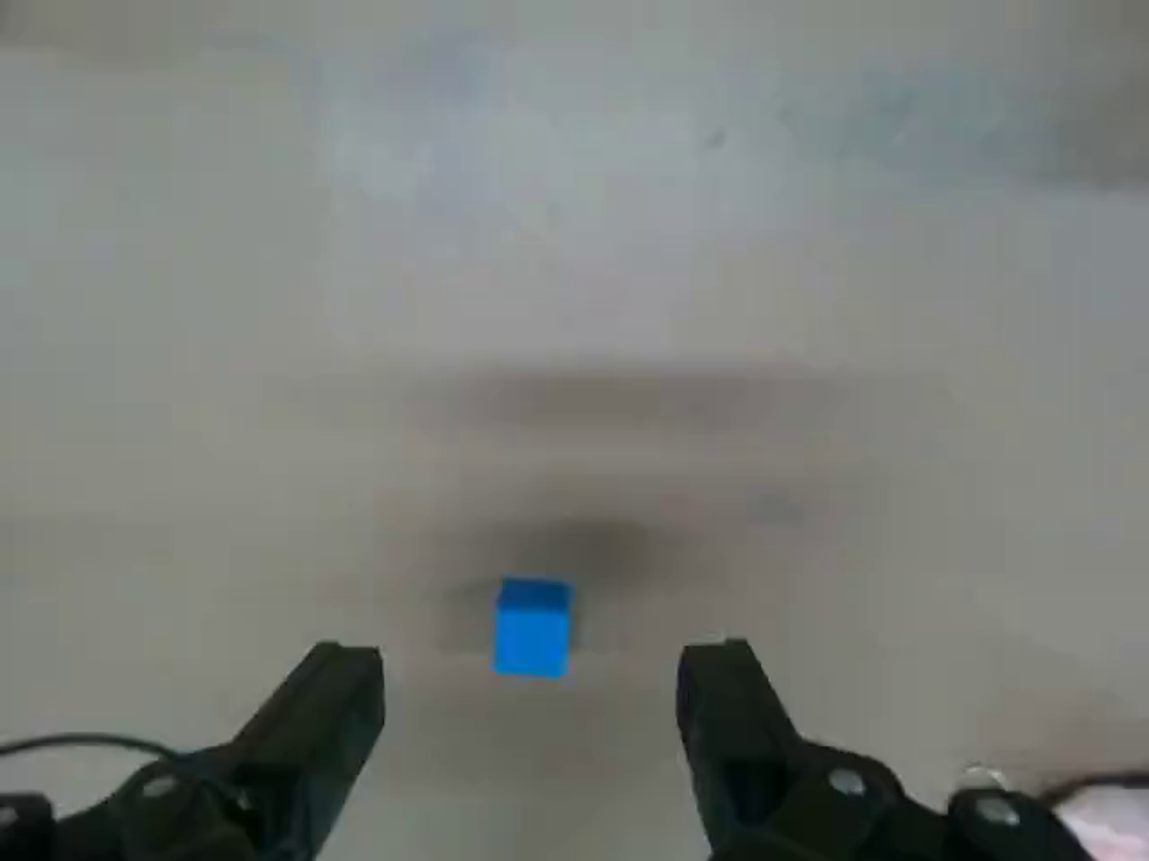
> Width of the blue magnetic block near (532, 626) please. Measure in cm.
3.7 cm
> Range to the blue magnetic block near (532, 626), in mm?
333 mm
